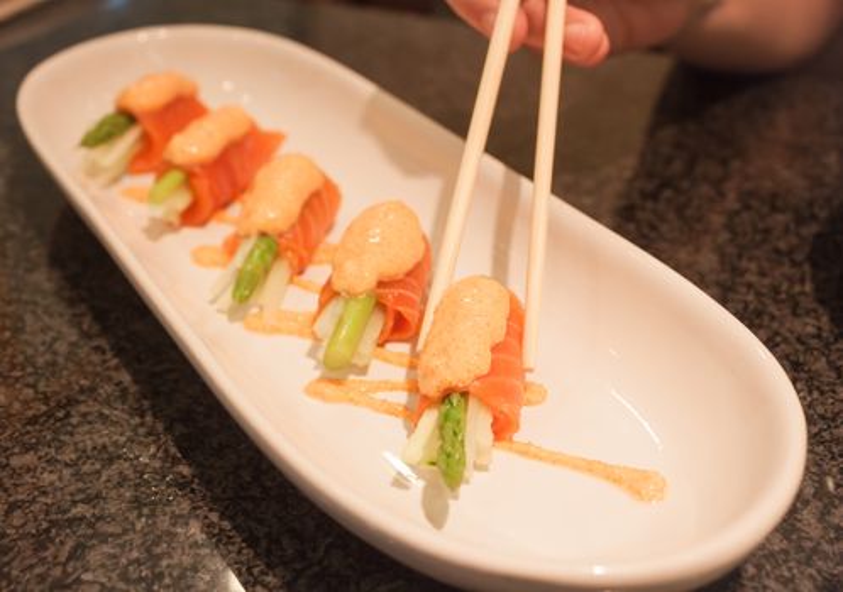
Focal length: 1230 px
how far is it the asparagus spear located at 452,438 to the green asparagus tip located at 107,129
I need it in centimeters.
21.3
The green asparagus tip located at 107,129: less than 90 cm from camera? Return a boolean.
true
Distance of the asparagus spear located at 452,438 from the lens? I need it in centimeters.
33.9
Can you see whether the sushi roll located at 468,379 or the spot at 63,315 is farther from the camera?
spot at 63,315
